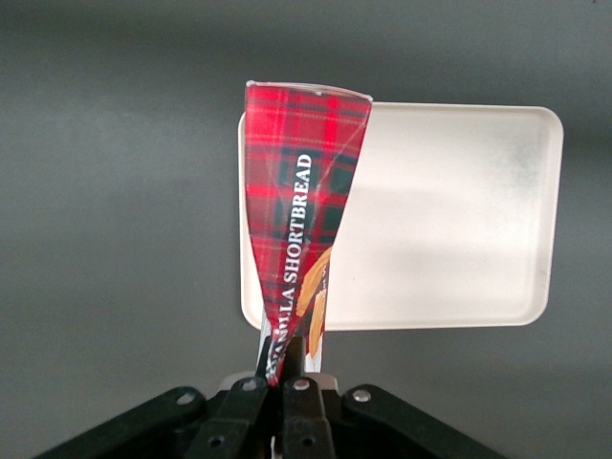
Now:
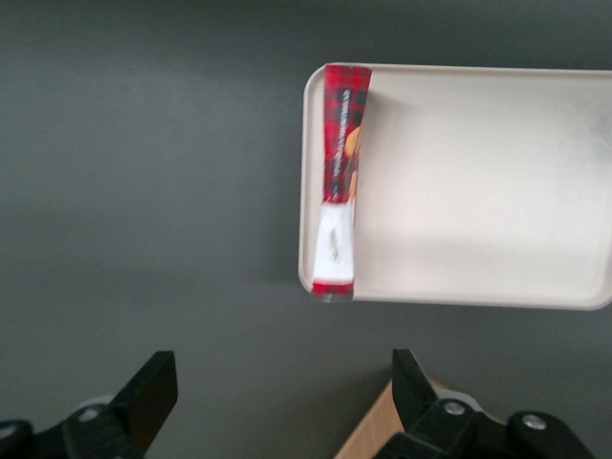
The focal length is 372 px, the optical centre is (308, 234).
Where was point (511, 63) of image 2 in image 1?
[435, 98]
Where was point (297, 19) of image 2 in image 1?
[228, 56]
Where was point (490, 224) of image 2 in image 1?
[426, 249]
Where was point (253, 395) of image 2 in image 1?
hidden
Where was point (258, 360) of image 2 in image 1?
hidden
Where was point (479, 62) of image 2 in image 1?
[406, 97]
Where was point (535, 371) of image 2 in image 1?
[478, 388]
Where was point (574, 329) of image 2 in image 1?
[510, 345]
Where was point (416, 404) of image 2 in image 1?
on the gripper
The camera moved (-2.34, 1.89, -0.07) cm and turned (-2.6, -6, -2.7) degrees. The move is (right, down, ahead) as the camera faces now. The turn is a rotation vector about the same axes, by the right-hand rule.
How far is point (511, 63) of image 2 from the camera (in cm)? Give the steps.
In image 1: (435, 98)
Lens distortion: small
Corrected for the turn = (435, 98) rotated by (2.6, 6, 2.7) degrees = (490, 79)
Shift in x = 490 - 511 = -21 px
Pixels from centre = 490 - 308 = 182 px
Depth = (focal length * move right - pixels from centre * move ahead) / shift = (372 * (-2.34) - 182 * (-0.07)) / (-21) = (-870.48 - (-12.74)) / (-21) = -857.74 / (-21) = 40.8 cm
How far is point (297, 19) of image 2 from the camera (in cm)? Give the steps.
In image 1: (228, 56)
Lens distortion: small
Corrected for the turn = (228, 56) rotated by (2.6, 6, 2.7) degrees = (275, 35)
Shift in x = 275 - 297 = -22 px
Pixels from centre = 275 - 308 = -33 px
Depth = (focal length * move right - pixels from centre * move ahead) / shift = (372 * (-2.34) - (-33) * (-0.07)) / (-22) = (-870.48 - 2.31) / (-22) = -872.79 / (-22) = 39.7 cm
